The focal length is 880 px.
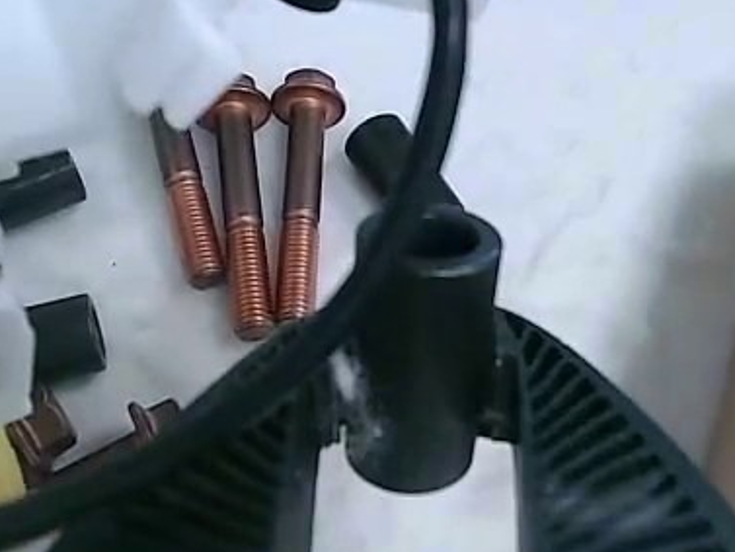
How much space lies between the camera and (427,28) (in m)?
0.29

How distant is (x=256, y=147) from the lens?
0.845 ft

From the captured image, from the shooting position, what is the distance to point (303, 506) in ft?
0.36

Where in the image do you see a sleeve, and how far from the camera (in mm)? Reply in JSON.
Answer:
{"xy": [422, 283], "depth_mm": 116}

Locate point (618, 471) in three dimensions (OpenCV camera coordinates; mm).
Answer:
(28, 22, 98)

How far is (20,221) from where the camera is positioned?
230mm

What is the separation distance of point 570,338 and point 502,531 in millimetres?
55

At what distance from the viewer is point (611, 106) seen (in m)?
0.28

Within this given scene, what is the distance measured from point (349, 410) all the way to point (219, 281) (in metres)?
0.11

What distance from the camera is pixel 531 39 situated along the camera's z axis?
29.4cm

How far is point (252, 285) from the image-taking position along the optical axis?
0.730ft

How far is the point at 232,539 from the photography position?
0.306 ft

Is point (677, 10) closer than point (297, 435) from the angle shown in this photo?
No

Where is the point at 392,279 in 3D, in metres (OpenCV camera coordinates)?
(0.003, 0.001, 0.116)

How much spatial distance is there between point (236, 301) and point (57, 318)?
40 mm

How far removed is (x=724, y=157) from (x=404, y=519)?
155 mm

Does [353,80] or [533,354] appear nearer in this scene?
[533,354]

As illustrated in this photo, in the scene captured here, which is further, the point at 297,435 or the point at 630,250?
the point at 630,250
